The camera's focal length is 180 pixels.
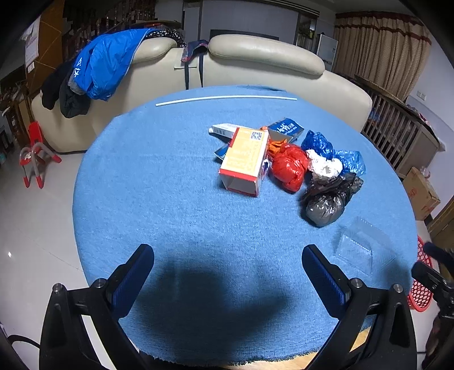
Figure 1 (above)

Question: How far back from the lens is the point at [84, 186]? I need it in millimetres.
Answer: 228 mm

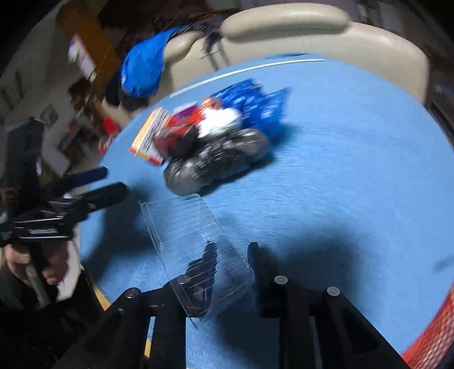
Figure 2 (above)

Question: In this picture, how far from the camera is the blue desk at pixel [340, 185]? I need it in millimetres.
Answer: 145 mm

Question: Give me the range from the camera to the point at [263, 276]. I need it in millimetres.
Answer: 83 mm

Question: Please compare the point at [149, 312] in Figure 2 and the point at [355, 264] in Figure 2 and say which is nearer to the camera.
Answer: the point at [149, 312] in Figure 2

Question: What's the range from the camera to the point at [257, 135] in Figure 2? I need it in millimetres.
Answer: 149 mm

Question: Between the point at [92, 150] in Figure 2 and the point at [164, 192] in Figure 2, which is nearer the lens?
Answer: the point at [164, 192] in Figure 2

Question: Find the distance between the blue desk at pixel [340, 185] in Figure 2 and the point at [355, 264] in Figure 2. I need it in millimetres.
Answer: 78 mm

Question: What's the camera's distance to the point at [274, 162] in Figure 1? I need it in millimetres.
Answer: 249 mm

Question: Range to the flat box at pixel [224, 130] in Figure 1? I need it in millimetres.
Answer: 309 mm

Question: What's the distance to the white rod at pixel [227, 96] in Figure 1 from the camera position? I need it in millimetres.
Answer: 533 mm

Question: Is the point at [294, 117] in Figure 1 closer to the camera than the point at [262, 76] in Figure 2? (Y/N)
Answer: N

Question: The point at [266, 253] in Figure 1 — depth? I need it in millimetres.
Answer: 191 mm

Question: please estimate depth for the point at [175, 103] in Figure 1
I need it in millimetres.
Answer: 474 mm

